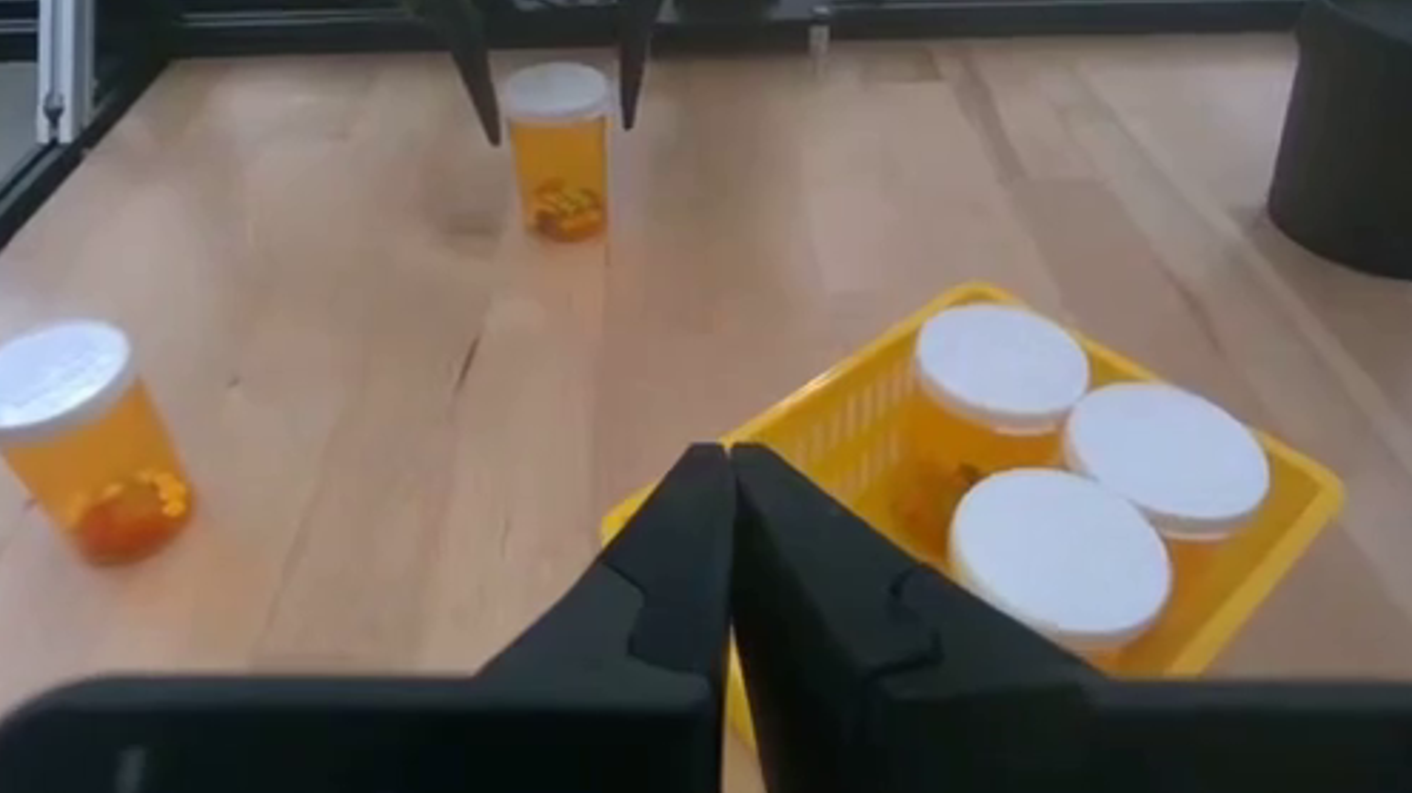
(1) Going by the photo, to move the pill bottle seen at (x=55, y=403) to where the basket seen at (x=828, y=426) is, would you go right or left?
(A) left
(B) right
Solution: B
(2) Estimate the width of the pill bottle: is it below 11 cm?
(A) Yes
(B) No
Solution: A
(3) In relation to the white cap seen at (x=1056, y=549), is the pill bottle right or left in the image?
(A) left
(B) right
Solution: A
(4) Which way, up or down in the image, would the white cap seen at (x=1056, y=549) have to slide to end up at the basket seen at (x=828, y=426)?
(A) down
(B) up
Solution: B
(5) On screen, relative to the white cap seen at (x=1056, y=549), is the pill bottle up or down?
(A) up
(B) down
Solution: A
